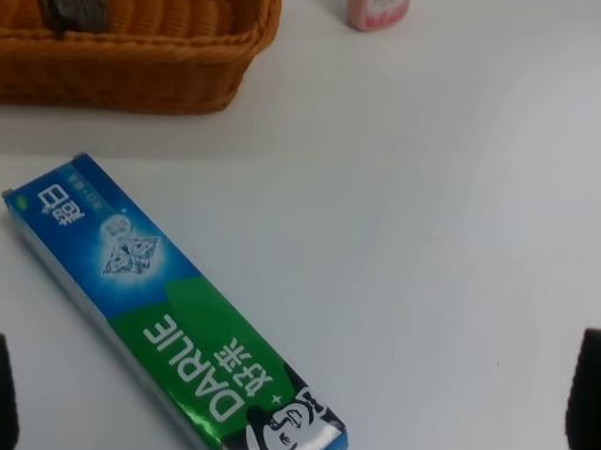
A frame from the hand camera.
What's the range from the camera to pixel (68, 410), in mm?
Looks like 374mm.

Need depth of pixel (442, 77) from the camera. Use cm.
The depth is 54.3cm.

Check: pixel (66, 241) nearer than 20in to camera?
Yes.

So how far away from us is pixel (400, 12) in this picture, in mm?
Close to 568mm.

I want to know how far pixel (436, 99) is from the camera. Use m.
It's 0.529m away.

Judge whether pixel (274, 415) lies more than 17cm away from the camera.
Yes.

